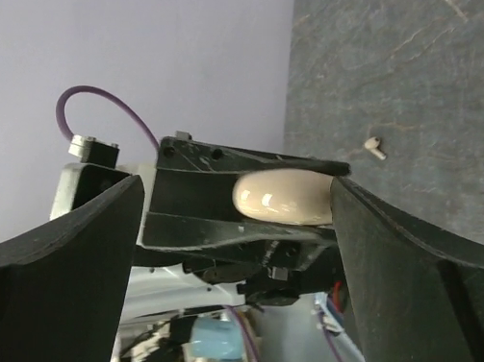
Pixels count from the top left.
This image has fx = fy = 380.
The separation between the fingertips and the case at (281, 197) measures 0.023 m.
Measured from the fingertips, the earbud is 0.349 m away.
